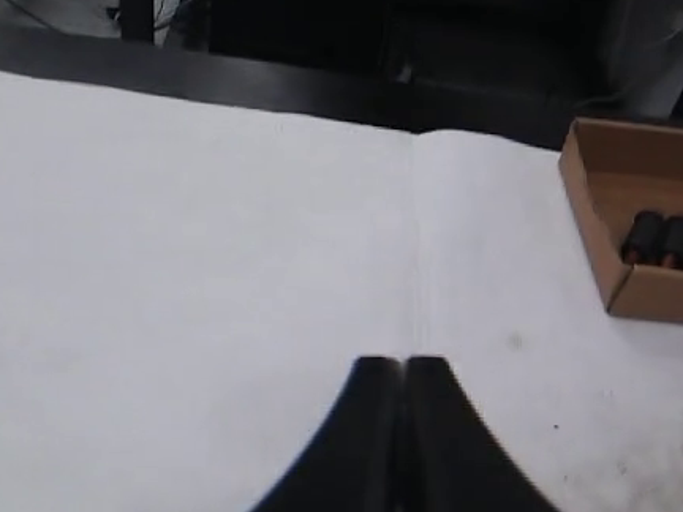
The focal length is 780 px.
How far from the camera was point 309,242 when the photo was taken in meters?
0.463

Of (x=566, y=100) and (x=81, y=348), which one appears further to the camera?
(x=566, y=100)

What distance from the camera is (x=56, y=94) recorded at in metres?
0.536

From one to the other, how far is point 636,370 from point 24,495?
0.304 metres

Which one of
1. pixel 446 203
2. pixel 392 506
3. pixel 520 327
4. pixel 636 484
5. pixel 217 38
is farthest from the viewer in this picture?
pixel 217 38

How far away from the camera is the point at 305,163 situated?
52.0cm

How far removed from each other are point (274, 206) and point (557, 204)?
194mm

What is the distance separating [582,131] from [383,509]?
1.666 ft

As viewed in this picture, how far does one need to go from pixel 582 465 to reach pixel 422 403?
31.0 centimetres

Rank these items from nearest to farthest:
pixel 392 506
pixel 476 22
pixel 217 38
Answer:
pixel 392 506, pixel 217 38, pixel 476 22

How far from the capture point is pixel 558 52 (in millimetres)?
2172

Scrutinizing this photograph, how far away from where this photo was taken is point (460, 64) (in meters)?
2.033

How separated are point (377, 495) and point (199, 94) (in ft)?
1.699

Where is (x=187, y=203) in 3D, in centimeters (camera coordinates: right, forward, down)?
(-9.2, 47.4, -3.2)

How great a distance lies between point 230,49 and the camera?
1769 millimetres

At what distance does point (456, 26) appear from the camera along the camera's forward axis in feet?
7.189

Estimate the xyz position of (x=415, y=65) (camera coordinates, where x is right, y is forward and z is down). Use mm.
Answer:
(190, 1988, -495)

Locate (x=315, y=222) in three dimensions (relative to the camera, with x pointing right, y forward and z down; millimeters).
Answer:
(-16, 477, -21)

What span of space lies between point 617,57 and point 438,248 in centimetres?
175.1

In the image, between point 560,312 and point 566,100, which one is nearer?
point 560,312

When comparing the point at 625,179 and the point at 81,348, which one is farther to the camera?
the point at 625,179

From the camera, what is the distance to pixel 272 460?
357 mm

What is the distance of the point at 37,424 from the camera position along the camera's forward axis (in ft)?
1.165
